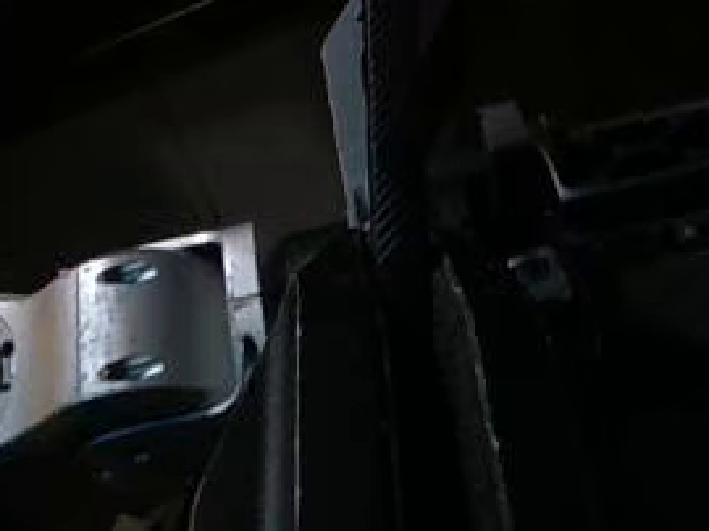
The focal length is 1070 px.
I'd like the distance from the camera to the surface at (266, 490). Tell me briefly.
About 7.4 centimetres.
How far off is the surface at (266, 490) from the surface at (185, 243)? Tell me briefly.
About 20.4 centimetres.
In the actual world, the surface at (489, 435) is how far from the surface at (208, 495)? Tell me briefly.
My estimate is 2.0 centimetres.
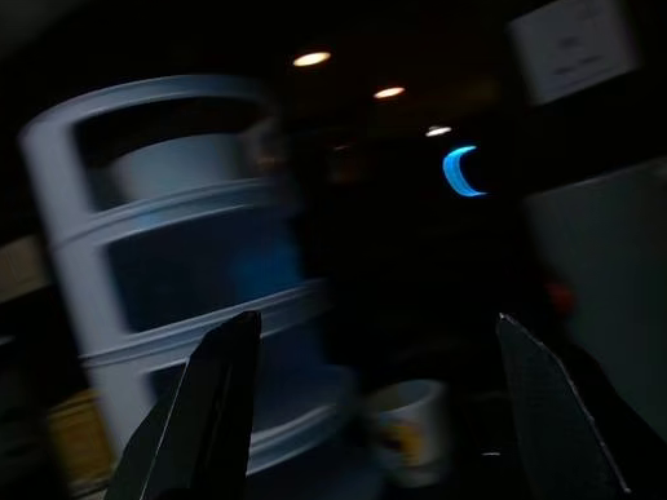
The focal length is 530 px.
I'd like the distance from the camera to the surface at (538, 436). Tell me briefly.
About 8.8 centimetres.
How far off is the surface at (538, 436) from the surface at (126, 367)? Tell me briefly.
About 36.6 centimetres.
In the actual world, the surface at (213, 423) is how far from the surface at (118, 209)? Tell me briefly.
My estimate is 37.1 centimetres.
